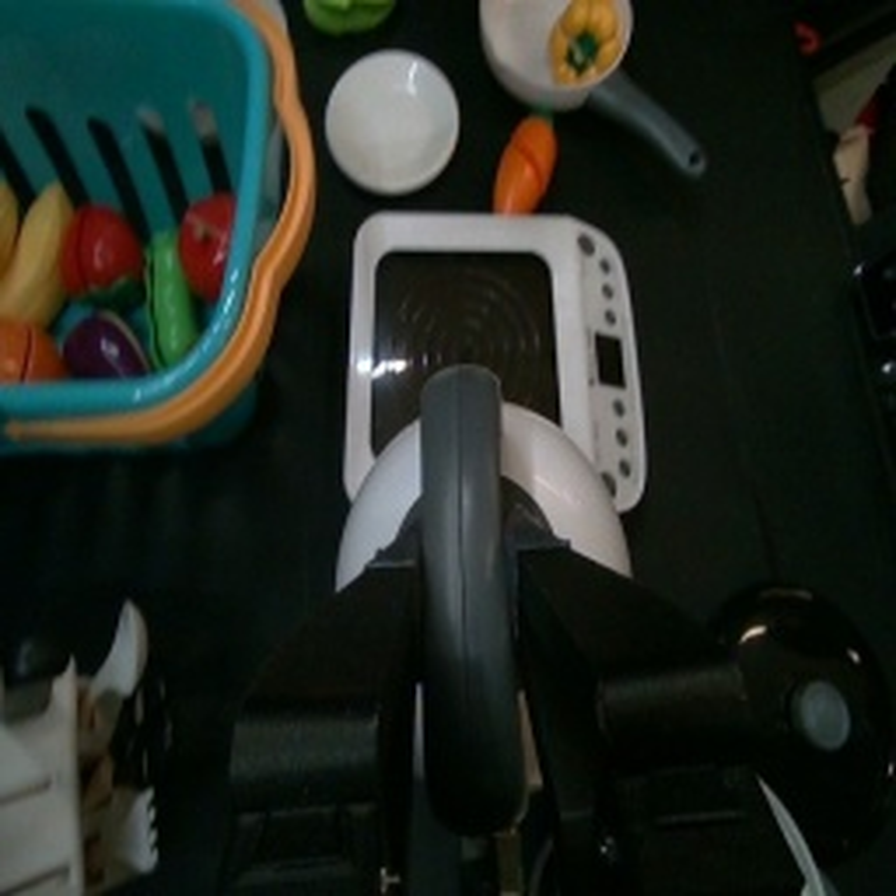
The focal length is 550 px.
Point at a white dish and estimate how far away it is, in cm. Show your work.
Location: (397, 120)
Edges: (327, 122), (460, 122)
Size in the image = 460 - 327 = 133 px
Physical size ≈ 9.8 cm
Distance = focal length · physical size / size in the image = 550 · 9.8 / 133 = 40.5 cm
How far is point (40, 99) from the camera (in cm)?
32.5
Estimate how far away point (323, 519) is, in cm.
33.8
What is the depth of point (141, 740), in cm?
24.0
